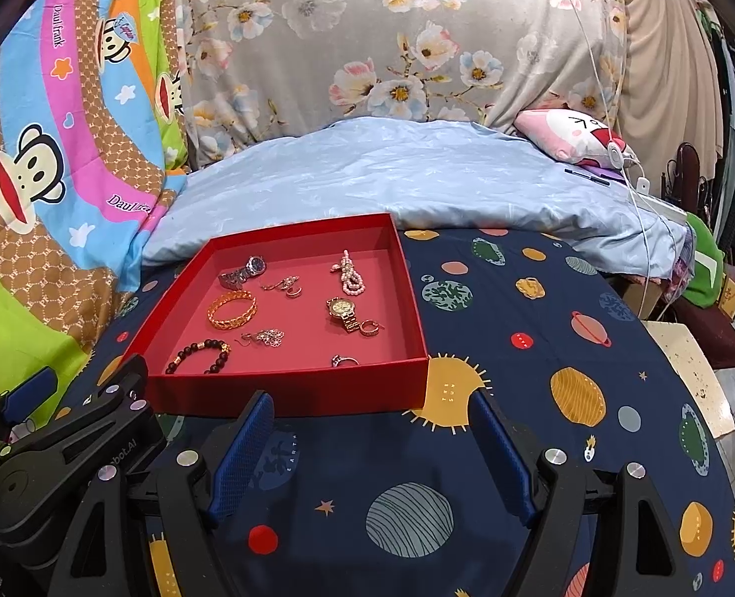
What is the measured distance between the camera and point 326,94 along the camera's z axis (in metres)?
0.952

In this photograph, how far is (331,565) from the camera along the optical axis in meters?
0.120

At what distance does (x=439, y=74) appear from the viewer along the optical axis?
890mm

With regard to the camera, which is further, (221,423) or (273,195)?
(273,195)

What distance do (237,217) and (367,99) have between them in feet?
2.724

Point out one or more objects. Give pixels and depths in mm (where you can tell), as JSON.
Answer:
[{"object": "white cable", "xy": [638, 190]}, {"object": "tray", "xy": [290, 395], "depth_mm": 184}, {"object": "pink plush", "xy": [573, 131], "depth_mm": 720}, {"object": "floral cushion", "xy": [394, 56], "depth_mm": 843}]

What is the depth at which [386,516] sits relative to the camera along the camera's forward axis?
0.470 ft

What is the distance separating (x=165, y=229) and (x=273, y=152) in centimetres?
57.0

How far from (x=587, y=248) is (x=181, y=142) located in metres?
1.144

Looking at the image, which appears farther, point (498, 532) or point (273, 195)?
point (273, 195)

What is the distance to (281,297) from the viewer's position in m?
0.327

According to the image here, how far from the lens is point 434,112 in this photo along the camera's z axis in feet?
3.322

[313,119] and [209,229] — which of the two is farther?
[313,119]

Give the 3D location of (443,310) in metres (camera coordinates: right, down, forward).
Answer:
(0.072, 0.011, 0.284)

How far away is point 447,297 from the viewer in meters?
0.300

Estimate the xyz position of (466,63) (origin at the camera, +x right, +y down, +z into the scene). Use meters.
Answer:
(0.355, -0.863, 0.844)

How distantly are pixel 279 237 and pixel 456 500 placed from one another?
1.118 ft

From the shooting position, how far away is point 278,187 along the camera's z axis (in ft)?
1.816
